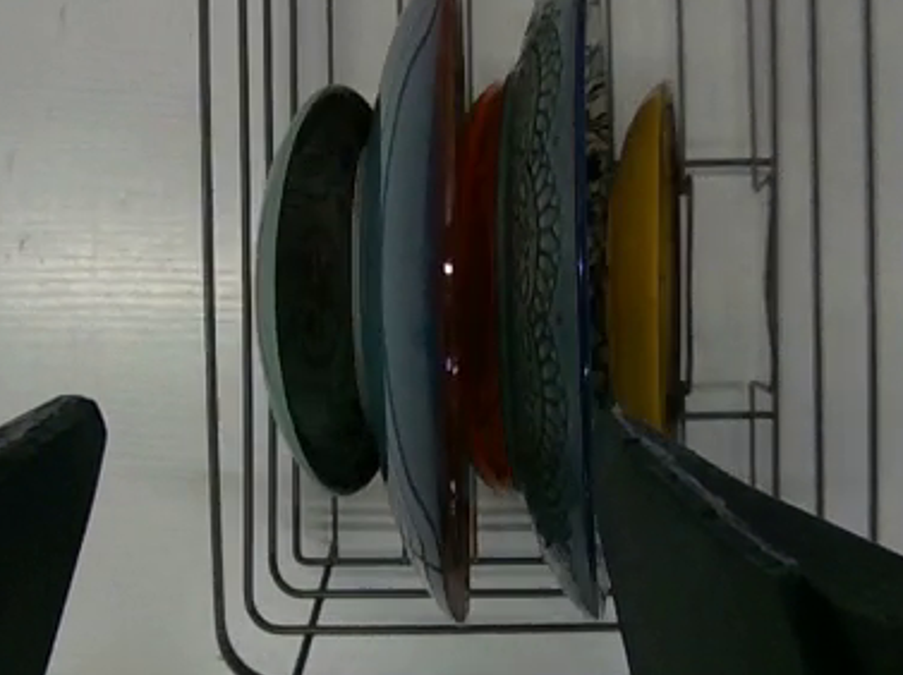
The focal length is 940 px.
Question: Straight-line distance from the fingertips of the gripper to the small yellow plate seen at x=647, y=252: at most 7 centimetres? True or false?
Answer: false

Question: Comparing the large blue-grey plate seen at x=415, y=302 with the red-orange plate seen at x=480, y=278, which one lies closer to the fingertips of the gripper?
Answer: large blue-grey plate

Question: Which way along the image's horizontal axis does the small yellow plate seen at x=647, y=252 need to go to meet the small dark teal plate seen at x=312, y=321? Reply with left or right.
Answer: left

